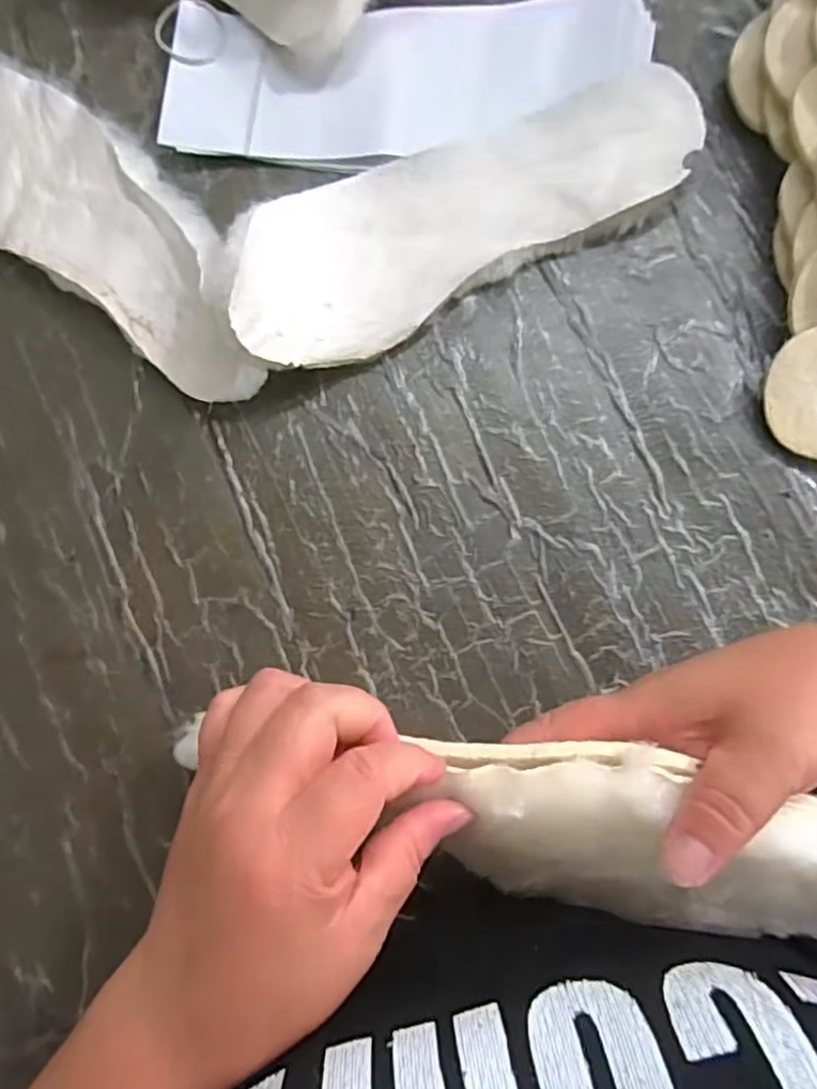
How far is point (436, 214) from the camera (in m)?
0.308
